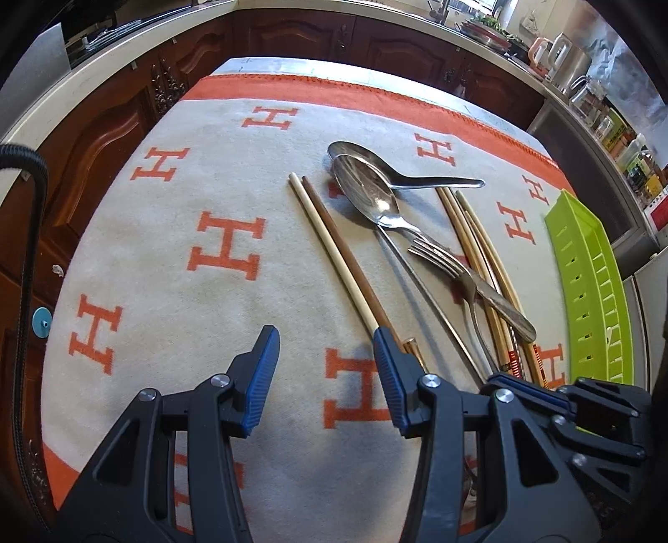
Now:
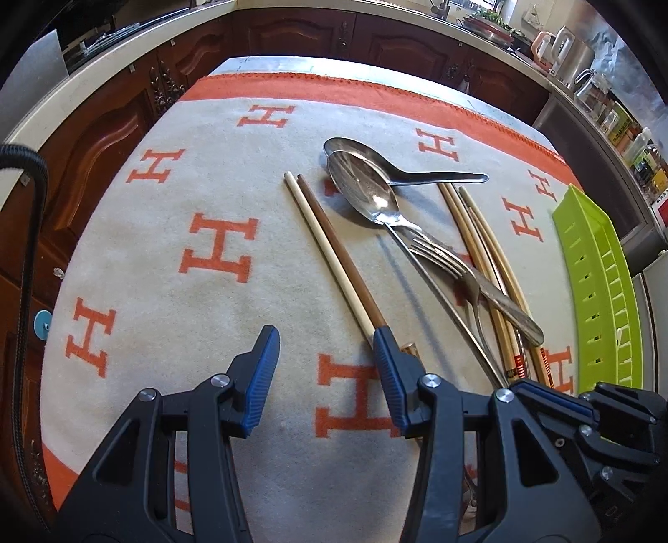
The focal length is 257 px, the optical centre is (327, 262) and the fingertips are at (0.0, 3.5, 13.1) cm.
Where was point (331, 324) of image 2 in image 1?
[337, 320]
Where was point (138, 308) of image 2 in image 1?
[146, 305]
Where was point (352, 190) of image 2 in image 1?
[356, 193]
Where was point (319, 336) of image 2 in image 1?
[326, 331]
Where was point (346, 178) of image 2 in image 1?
[350, 181]
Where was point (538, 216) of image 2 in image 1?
[531, 220]
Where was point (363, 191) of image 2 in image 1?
[367, 195]
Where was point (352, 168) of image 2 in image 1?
[356, 172]
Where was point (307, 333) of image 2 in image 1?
[314, 328]
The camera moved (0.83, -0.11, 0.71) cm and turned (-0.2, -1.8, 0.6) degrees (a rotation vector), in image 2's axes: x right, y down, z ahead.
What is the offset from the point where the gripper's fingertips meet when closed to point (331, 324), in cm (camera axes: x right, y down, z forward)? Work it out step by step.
In image 1: (337, 320)
Lens distortion: small
With the camera's turn undone = (337, 320) rotated by (0.2, 1.8, -0.6) degrees = (346, 319)
Parallax in x = 346 - 331 = 15 px
Pixels from centre = 346 - 327 = 19 px
Depth = (focal length * move right - pixels from centre * move ahead) / parallax = (257 * 0.83 - 19 * 0.71) / 15 = (213.31 - 13.49) / 15 = 199.82 / 15 = 13.3 cm
Right of the camera = (x - centre x) * depth / focal length = (331 - 327) * 13.3 / 257 = 0.2 cm
Down from the camera = (y - centre y) * depth / focal length = (324 - 262) * 13.3 / 257 = 3.2 cm
From the fingertips = (right, down, depth) - fingertips = (0.2, 3.2, 13.3) - (0.0, 3.5, 13.1) = (0.2, -0.3, 0.2) cm
Between the fingers? yes
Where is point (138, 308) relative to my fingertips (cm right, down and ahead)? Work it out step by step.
In image 1: (146, 305)
Lens distortion: too large to triangulate
Depth ~ 12.3 cm
Right of the camera ~ -11.4 cm
Down from the camera ~ 2.8 cm
From the fingertips = (right, down, depth) - fingertips = (-11.4, 2.8, 12.3) - (0.0, 3.5, 13.1) = (-11.4, -0.7, -0.8) cm
Between the fingers? no
